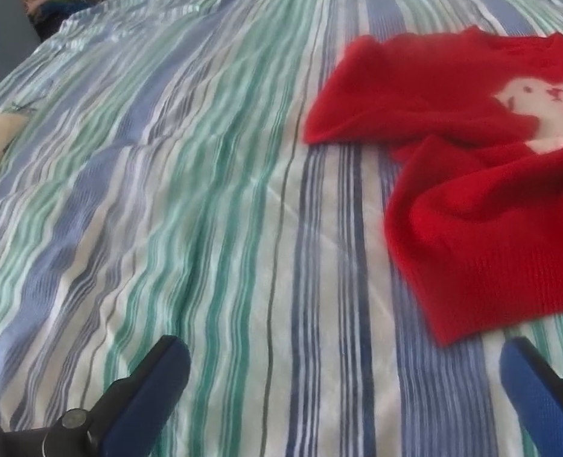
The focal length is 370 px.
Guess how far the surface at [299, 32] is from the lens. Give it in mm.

471 mm

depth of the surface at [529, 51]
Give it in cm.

35.1 cm

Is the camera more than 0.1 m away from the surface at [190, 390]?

yes

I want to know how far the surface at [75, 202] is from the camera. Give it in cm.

32.9 cm

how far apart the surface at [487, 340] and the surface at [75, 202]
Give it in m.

0.364 m

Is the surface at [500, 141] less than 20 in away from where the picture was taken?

yes

